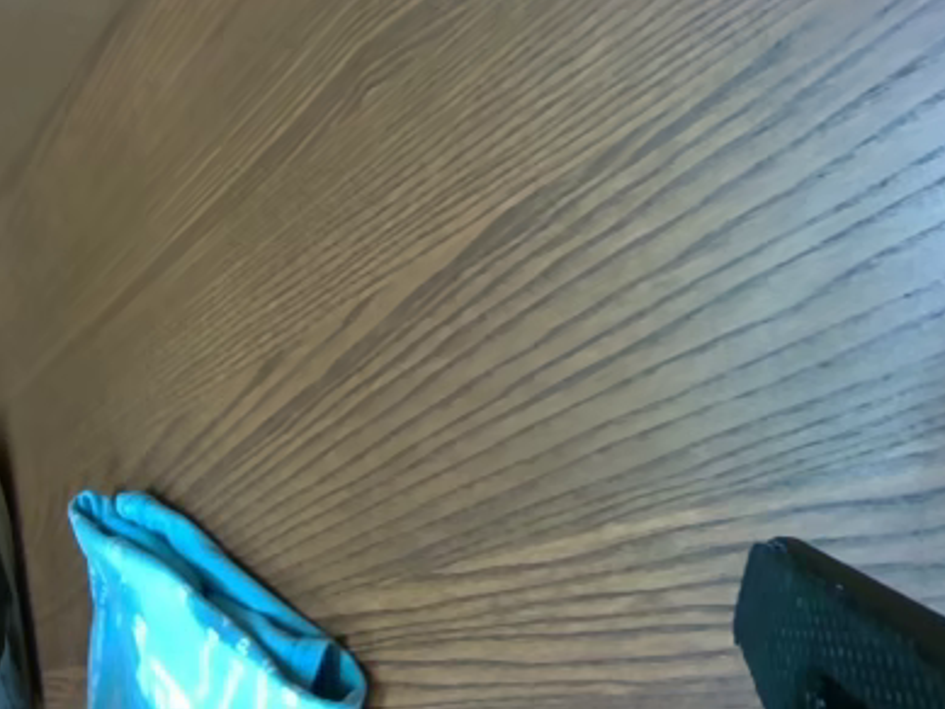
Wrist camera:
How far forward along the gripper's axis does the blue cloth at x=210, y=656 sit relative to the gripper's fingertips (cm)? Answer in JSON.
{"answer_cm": 21.7}
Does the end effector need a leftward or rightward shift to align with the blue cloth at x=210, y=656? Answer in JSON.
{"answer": "left"}
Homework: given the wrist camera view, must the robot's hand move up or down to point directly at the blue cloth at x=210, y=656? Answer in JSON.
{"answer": "down"}
